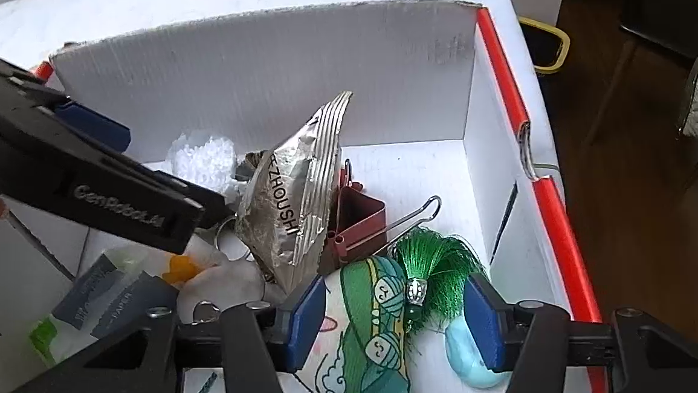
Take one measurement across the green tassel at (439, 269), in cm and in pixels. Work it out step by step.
Physical size ~ 4.8 cm
Endpoints: (432, 230), (449, 321)
Apparent size = sqrt((449 - 432)**2 + (321 - 230)**2) = 93 px
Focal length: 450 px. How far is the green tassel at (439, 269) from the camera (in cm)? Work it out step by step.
Depth = focal length * physical size / apparent size = 450 * 4.8 / 93 = 23.2 cm
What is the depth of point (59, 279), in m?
0.222
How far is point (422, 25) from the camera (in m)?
0.240
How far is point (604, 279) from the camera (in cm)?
107.2
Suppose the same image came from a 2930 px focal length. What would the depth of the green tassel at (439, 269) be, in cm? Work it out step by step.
Depth = focal length * physical size / apparent size = 2930 * 4.8 / 93 = 151.2 cm
